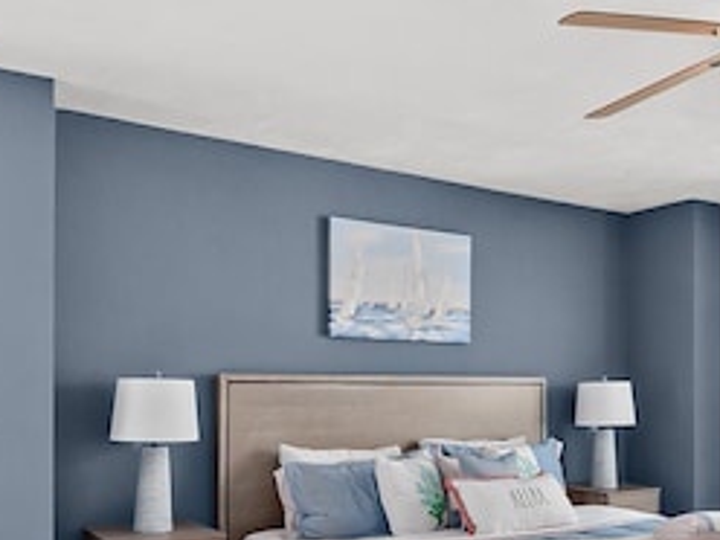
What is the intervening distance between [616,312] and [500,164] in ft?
5.72

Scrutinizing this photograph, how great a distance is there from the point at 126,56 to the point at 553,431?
11.4 feet

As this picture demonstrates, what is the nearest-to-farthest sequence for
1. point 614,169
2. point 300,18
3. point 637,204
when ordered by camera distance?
point 300,18 < point 614,169 < point 637,204

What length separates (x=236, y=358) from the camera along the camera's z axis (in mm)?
4373

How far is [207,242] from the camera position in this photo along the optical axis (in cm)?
437

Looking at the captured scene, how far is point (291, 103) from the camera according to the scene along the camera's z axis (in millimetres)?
3896

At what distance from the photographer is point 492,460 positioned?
4.32 m

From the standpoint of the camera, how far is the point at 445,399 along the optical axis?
4.91m

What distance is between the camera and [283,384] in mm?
4402

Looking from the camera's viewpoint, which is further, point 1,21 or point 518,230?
point 518,230

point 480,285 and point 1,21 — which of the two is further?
point 480,285

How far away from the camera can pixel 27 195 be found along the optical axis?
11.7ft

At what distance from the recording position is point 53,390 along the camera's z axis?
3.76 metres

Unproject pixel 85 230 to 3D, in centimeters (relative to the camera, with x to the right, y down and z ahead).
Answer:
(-121, -15, 405)

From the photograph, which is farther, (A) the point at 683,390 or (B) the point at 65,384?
(A) the point at 683,390

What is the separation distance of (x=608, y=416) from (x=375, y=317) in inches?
62.9

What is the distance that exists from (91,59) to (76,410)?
4.91ft

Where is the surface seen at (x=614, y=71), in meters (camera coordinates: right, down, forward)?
(0.99, -0.75, 3.43)

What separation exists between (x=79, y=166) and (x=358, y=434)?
6.11ft

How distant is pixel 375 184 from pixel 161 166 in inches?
47.7

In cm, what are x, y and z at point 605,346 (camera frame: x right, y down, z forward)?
(170, 54, 586)

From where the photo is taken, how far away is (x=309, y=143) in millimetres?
4490

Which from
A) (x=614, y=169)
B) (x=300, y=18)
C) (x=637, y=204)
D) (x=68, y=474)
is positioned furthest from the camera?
(x=637, y=204)
